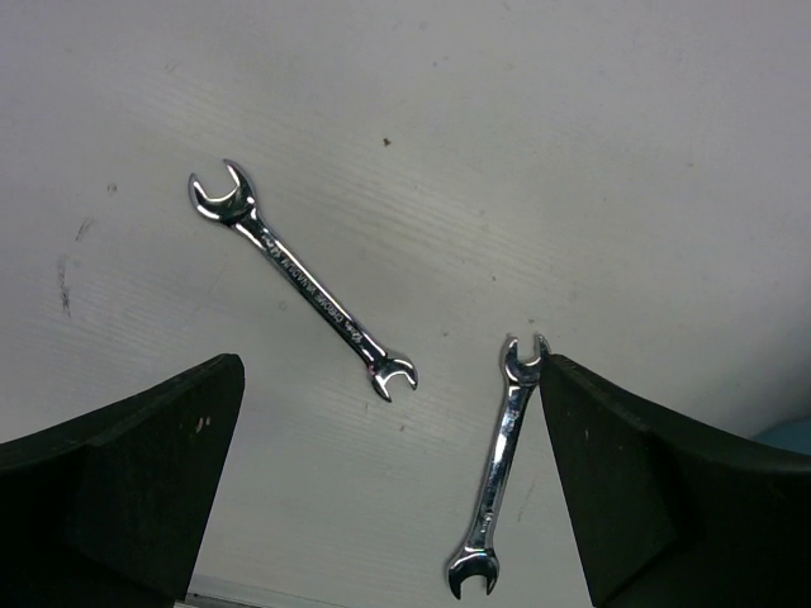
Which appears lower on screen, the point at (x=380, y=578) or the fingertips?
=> The point at (x=380, y=578)
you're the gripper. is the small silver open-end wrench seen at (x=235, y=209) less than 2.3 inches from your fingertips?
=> No
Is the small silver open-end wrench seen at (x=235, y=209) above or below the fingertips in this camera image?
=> Above
